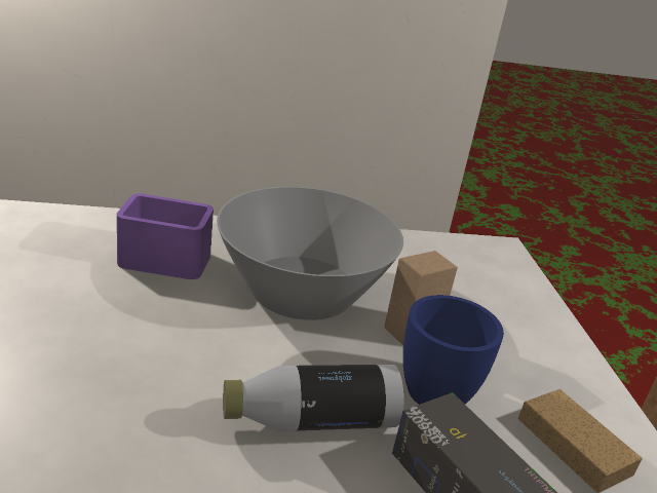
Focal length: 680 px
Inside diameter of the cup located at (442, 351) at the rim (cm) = 7.1
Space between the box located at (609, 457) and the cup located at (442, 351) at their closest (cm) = 3.8
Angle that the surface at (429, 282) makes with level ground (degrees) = 90
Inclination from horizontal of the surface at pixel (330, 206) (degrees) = 65
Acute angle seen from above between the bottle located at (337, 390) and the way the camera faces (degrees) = 75
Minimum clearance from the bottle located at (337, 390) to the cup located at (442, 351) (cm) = 1.7
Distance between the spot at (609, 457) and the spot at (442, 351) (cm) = 15.6
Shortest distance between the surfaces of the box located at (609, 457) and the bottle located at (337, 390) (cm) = 11.8
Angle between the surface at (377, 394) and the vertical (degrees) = 44
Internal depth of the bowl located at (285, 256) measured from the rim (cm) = 7.1
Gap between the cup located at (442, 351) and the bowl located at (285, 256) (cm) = 5.7
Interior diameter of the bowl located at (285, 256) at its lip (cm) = 18.7
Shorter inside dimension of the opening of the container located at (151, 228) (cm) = 5.0
